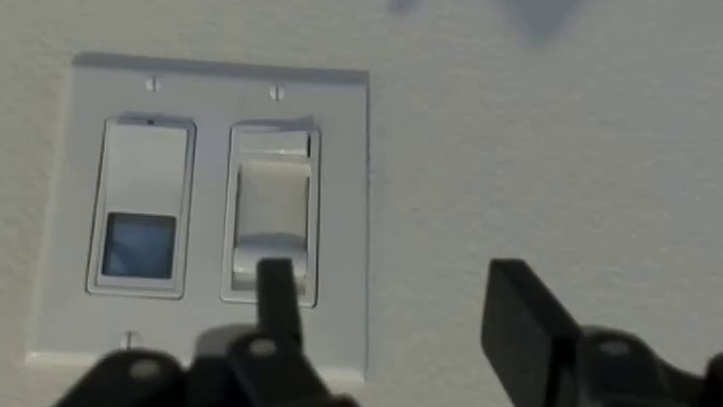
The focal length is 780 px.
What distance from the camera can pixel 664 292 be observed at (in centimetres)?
30.1

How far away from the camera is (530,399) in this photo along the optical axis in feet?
0.484

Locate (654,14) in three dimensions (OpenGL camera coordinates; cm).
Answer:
(11.8, 7.7, -34.2)

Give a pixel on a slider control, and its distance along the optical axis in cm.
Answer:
[273,200], 27.4 cm

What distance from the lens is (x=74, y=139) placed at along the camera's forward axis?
267mm

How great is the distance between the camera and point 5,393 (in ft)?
0.788

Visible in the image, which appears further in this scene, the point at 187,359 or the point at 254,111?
the point at 254,111

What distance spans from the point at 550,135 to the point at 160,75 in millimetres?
151

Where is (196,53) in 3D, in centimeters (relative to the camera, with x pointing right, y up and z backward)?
(-6.4, 5.8, -29.5)

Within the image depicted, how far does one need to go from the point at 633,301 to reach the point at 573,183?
0.048 meters

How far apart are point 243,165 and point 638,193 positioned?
150mm

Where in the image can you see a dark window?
(140, 246)

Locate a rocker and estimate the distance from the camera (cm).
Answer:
(145, 167), 26.8 cm

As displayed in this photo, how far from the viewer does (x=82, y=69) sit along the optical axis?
10.91 inches

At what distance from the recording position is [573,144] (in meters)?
0.314

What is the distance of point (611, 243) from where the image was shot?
304 mm

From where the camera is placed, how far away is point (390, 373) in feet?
0.885

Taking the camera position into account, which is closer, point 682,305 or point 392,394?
point 392,394

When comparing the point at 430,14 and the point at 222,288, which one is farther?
the point at 430,14

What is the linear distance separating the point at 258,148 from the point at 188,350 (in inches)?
3.00
